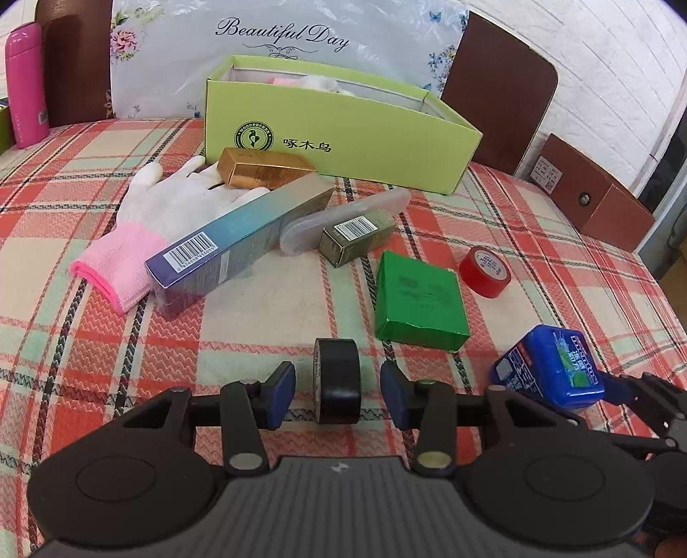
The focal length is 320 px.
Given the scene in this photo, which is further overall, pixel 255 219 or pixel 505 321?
pixel 505 321

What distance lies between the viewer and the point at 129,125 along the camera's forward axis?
31.3 cm

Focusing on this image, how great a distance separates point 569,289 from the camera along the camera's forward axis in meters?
0.313

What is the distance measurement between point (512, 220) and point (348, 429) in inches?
13.97

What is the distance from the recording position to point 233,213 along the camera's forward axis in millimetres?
182

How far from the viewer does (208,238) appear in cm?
16.6

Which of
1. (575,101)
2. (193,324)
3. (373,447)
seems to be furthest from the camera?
(575,101)

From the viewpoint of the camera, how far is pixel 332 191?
0.767ft

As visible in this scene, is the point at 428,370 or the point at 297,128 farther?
the point at 297,128

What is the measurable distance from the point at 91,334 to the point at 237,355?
9.4cm

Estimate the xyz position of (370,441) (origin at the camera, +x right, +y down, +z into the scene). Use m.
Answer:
(0.017, 0.078, 0.152)

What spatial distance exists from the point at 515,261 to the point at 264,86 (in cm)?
30.5

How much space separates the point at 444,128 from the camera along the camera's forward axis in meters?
0.278

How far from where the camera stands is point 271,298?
7.84 inches

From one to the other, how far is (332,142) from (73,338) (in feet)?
0.878

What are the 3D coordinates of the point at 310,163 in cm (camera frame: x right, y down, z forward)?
(-2.6, -11.8, 27.9)

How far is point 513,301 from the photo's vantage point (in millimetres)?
265

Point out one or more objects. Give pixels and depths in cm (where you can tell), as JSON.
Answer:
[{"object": "clear case", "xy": [343, 214]}, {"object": "olive box", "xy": [356, 236], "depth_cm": 22.3}, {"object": "green box", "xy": [418, 295], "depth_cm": 20.5}, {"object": "lime-green open box", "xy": [338, 133], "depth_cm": 27.4}, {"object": "long teal box", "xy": [241, 231], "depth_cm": 17.7}, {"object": "brown box", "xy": [592, 193], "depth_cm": 38.8}]
